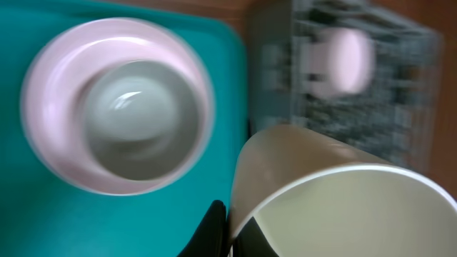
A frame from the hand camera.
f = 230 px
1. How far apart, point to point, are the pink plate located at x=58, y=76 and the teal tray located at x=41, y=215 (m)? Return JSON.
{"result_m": 0.137}
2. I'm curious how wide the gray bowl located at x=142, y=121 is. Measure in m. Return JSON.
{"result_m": 0.120}
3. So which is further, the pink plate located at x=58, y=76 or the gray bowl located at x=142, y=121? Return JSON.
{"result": "gray bowl"}
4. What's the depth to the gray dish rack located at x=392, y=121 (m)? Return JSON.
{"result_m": 0.595}
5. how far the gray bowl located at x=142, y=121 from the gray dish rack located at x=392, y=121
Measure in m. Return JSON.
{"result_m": 0.617}
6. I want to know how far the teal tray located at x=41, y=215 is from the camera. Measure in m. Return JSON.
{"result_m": 0.226}
